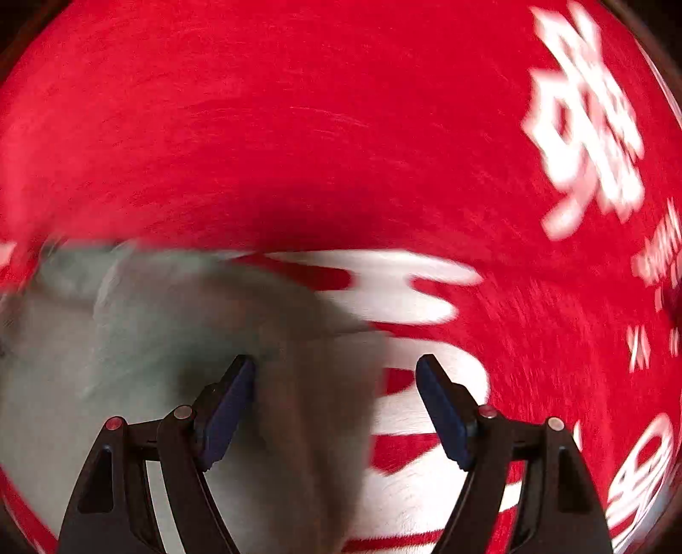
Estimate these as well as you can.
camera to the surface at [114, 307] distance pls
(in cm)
The surface at [114, 307] sits about 14.1 cm away.
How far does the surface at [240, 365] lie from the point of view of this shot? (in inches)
Depth: 4.3 in.
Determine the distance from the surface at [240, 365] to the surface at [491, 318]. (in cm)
They're about 17.3 cm apart.
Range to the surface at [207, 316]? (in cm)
It's about 14.7 cm away.
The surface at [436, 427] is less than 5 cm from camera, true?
No.
